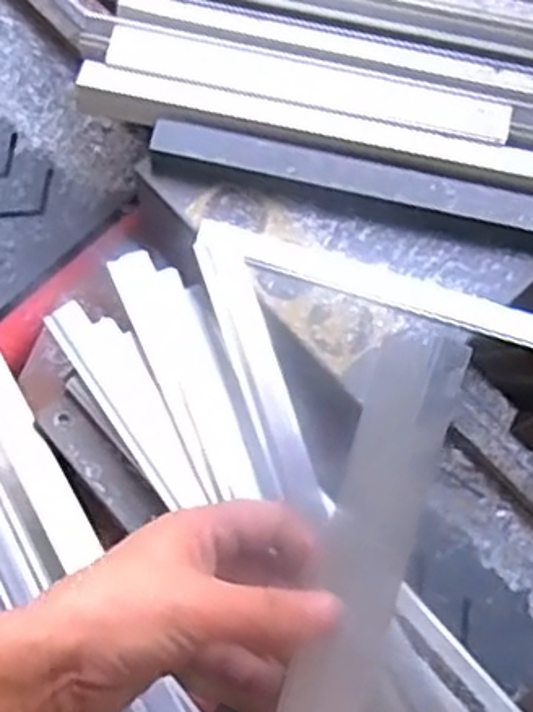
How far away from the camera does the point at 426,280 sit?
23.99 inches

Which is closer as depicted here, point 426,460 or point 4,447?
point 426,460

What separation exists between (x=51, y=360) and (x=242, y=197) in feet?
0.559

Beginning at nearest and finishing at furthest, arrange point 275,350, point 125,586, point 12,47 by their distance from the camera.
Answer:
point 125,586 → point 275,350 → point 12,47

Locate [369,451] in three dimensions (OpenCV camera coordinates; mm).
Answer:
(44, 41, 411)

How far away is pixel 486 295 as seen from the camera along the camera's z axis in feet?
1.996

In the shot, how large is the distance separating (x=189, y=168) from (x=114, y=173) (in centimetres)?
14.5

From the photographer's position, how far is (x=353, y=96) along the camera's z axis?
2.060 feet

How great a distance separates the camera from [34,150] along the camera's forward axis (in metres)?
0.738

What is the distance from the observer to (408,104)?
0.629 meters

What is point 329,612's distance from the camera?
395 mm

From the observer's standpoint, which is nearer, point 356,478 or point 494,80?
point 356,478

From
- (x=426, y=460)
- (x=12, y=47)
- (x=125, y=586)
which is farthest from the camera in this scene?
(x=12, y=47)

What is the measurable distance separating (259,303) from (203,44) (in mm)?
178

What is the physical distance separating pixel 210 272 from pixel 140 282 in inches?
2.08

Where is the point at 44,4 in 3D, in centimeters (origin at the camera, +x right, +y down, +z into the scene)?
(-17.6, -27.9, 75.1)

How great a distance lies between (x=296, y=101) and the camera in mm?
624

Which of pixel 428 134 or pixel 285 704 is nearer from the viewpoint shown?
pixel 285 704

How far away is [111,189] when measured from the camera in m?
0.731

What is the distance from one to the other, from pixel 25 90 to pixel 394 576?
52.2 cm

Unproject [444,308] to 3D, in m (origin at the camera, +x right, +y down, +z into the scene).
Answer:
(0.110, -0.030, 0.601)

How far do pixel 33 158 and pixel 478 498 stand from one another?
42.2cm

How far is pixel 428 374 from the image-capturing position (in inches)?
16.13
